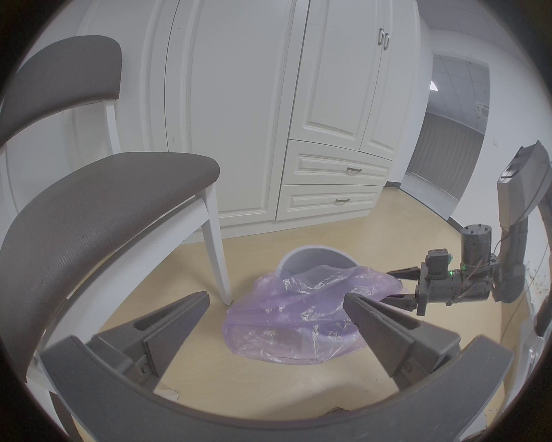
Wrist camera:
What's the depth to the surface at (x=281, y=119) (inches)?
17.3in
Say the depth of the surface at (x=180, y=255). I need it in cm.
55.9cm
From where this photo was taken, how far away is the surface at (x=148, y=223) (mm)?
107mm
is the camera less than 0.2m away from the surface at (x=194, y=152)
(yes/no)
no
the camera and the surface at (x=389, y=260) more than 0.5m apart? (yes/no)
yes
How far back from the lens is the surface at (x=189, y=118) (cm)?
34.0cm
